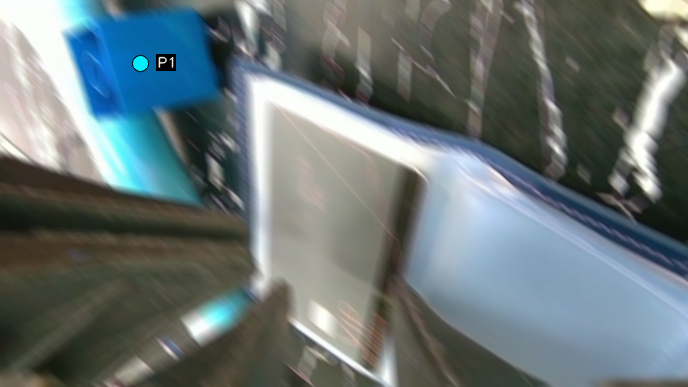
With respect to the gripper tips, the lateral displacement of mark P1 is 0.068 m left.
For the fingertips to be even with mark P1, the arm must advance 0.073 m.
